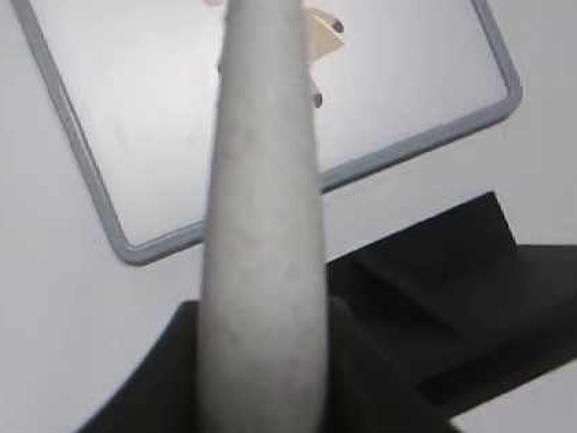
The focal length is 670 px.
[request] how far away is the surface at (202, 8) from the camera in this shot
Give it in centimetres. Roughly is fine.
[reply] Around 33 cm.
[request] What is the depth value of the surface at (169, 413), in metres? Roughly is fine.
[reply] Around 0.08 m.
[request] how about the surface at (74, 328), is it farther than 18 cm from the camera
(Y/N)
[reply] Y.
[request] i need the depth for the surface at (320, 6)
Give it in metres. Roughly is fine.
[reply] Around 0.34 m.
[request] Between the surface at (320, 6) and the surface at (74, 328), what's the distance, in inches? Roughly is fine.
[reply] Around 8 in.
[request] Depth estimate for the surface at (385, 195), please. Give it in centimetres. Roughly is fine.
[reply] Around 34 cm.
